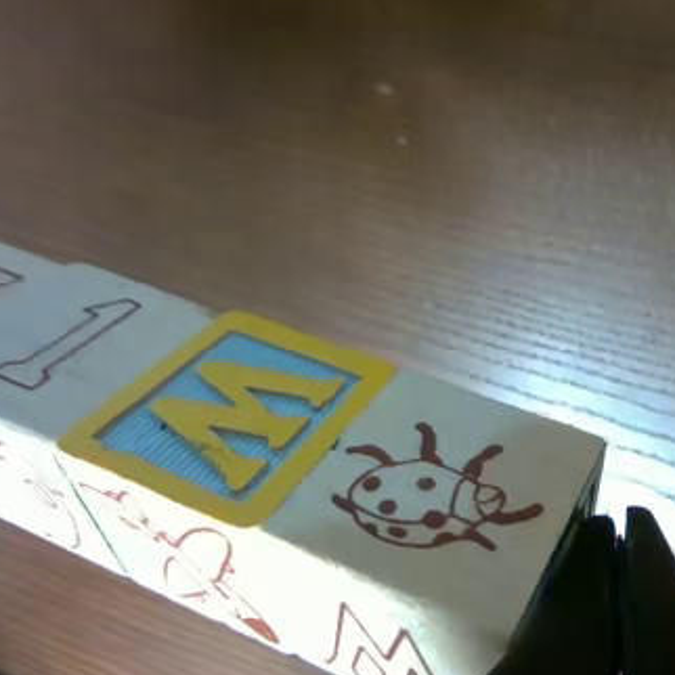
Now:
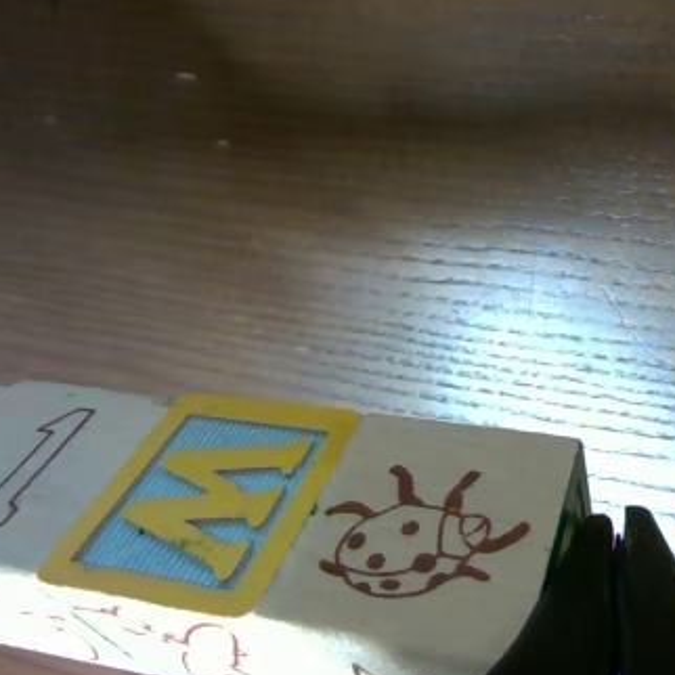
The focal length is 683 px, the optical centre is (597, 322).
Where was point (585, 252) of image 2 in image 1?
[662, 246]
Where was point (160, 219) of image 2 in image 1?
[336, 192]
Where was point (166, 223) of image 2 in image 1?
[340, 196]
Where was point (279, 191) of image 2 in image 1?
[432, 179]
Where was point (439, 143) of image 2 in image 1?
[560, 152]
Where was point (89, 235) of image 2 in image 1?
[279, 201]
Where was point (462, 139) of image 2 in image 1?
[578, 151]
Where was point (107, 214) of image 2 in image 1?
[297, 186]
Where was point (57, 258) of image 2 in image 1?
[251, 216]
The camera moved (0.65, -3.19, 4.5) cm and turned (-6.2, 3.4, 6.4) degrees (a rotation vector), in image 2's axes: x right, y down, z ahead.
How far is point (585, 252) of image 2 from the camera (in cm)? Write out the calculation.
In image 1: (662, 246)
Lens distortion: small
With the camera's turn undone = (662, 246) rotated by (6.2, -3.4, -6.4) degrees = (609, 166)
Shift in y = 166 - 252 = -86 px
Pixels from centre = 166 - 322 = -156 px
Depth = (focal length · move down - pixels from centre · move ahead) / shift = (683 · (-3.19) - (-156) · 4.5) / (-86) = (-2178.77 - (-702)) / (-86) = -1476.77 / (-86) = 17.2 cm
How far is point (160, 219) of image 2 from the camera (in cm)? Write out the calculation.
In image 1: (336, 192)
Lens distortion: small
With the camera's turn undone = (336, 192) rotated by (6.2, -3.4, -6.4) degrees = (263, 143)
Shift in x = 263 - 160 = 103 px
Pixels from centre = 263 - 597 = -334 px
Depth = (focal length · move right - pixels from centre · move ahead) / shift = (683 · 0.65 - (-334) · 4.5) / 103 = (443.95 - (-1503)) / 103 = 1946.95 / 103 = 18.9 cm
